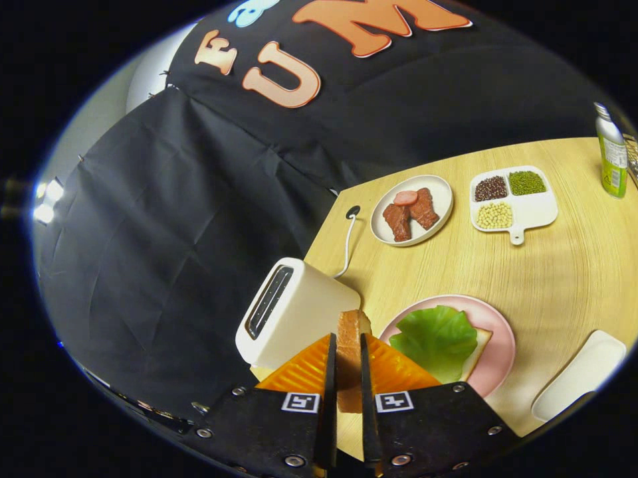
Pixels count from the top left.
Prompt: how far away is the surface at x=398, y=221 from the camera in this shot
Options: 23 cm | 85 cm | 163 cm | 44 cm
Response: 44 cm

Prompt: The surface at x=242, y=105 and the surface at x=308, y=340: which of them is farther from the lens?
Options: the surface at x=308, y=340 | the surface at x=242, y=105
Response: the surface at x=242, y=105

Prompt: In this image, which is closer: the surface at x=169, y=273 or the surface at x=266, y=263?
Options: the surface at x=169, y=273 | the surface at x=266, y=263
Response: the surface at x=169, y=273

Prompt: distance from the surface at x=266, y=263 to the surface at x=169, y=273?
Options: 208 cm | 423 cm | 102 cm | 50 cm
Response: 50 cm

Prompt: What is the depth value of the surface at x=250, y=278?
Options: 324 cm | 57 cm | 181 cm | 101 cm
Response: 101 cm

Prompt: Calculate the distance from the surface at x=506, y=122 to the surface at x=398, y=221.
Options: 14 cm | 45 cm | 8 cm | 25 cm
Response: 45 cm

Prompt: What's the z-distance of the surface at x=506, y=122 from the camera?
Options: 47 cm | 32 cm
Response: 32 cm

